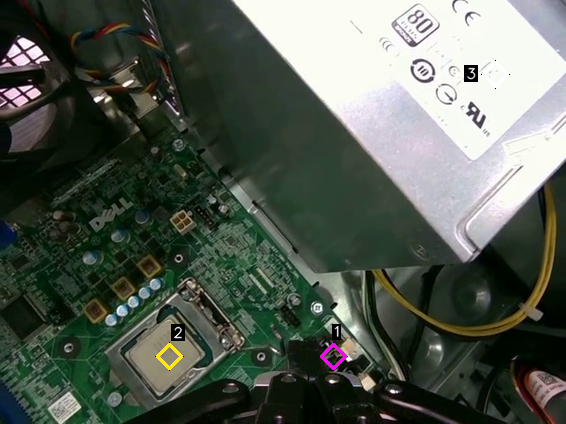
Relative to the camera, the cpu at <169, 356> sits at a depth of 18.9 centimetres.
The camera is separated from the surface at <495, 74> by 8.9 centimetres.
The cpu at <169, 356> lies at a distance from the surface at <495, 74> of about 19.1 centimetres.
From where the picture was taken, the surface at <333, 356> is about 20.0 centimetres away.
